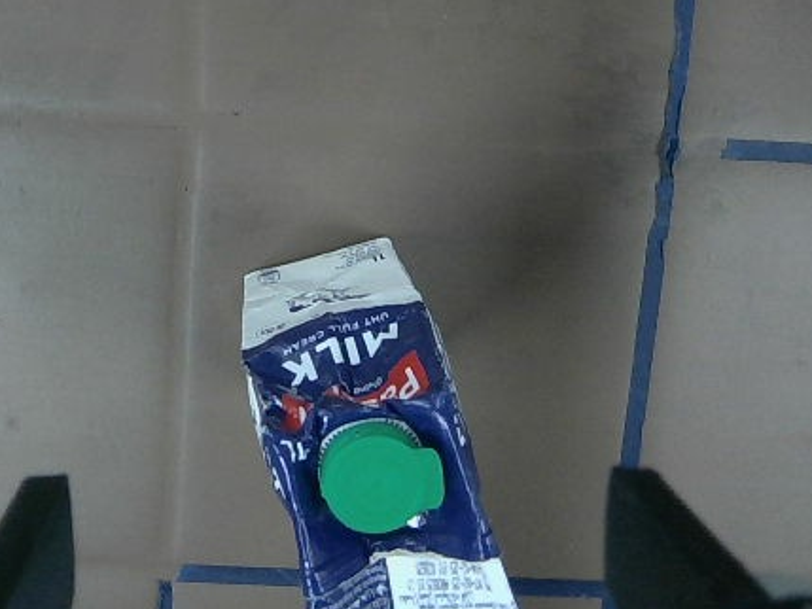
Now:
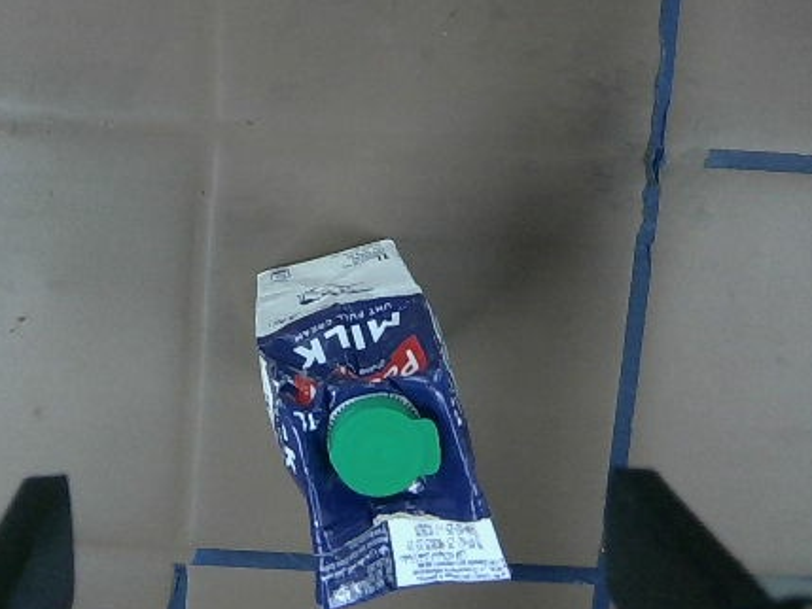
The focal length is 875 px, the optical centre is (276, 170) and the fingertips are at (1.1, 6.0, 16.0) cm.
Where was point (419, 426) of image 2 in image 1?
[420, 456]
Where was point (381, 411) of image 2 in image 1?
[378, 439]
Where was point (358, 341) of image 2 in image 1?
[353, 355]
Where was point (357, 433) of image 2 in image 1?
[352, 464]
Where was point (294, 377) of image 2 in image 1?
[282, 397]
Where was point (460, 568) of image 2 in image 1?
out of view
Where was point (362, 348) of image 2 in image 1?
[357, 364]
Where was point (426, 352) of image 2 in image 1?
[427, 370]
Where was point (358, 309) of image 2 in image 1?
[352, 319]
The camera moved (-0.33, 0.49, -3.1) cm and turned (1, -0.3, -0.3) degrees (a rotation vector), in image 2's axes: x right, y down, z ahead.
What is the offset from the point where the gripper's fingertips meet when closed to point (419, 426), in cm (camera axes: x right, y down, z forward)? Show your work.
Match in image 1: (420, 456)
Lens distortion: small
Corrected for the turn = (420, 456) rotated by (-1, 0.3, 0.3) degrees = (424, 474)
Shift in y = 474 − 426 = 48 px
Pixels from centre = 474 − 170 = 304 px
Depth = (focal length × move down − pixels from centre × move ahead) ÷ shift = (875 × 0.49 − 304 × (-3.1)) ÷ 48 = (428.75 − (-942.4)) ÷ 48 = 1371.15 ÷ 48 = 28.6 cm
Right of the camera = (x − centre x) × depth ÷ focal length = (419 − 276) × 28.6 ÷ 875 = 4.7 cm
Down from the camera = (y − centre y) × depth ÷ focal length = (426 − 170) × 28.6 ÷ 875 = 8.4 cm
From the fingertips = (right, down, depth) − fingertips = (4.7, 8.4, 28.6) − (1.1, 6.0, 16.0) = (3.6, 2.4, 12.6) cm
If I closed now, would that point be between the fingertips? no
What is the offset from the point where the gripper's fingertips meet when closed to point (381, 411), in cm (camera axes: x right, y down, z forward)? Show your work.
Match in image 1: (378, 439)
Lens distortion: small
Corrected for the turn = (378, 439) rotated by (-1, 0.3, 0.3) degrees = (382, 457)
Shift in y = 457 − 411 = 46 px
Pixels from centre = 457 − 170 = 287 px
Depth = (focal length × move down − pixels from centre × move ahead) ÷ shift = (875 × 0.49 − 287 × (-3.1)) ÷ 46 = (428.75 − (-889.7)) ÷ 46 = 1318.45 ÷ 46 = 28.7 cm
Right of the camera = (x − centre x) × depth ÷ focal length = (381 − 276) × 28.7 ÷ 875 = 3.4 cm
Down from the camera = (y − centre y) × depth ÷ focal length = (411 − 170) × 28.7 ÷ 875 = 7.9 cm
From the fingertips = (right, down, depth) − fingertips = (3.4, 7.9, 28.7) − (1.1, 6.0, 16.0) = (2.3, 1.9, 12.7) cm
If I closed now, would that point be between the fingertips? no
